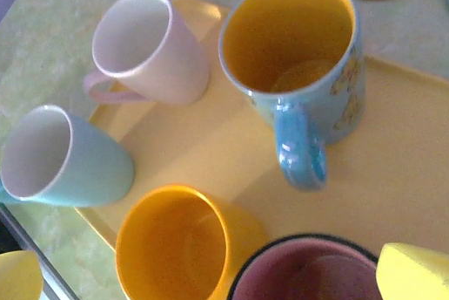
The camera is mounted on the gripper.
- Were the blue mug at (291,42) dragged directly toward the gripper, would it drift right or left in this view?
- Left
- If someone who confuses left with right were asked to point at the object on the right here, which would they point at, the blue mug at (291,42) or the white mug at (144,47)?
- The white mug
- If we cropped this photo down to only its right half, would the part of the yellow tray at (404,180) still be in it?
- Yes
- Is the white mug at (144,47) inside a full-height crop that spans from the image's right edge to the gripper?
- No
